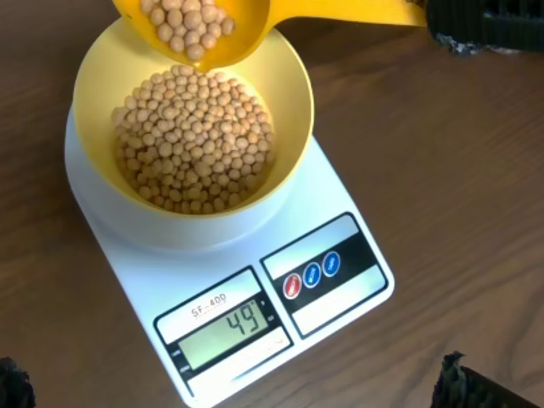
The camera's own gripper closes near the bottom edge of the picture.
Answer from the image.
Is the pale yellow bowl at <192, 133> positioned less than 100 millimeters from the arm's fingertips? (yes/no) no
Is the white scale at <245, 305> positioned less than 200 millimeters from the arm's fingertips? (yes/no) yes
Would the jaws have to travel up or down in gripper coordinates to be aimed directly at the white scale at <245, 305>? down
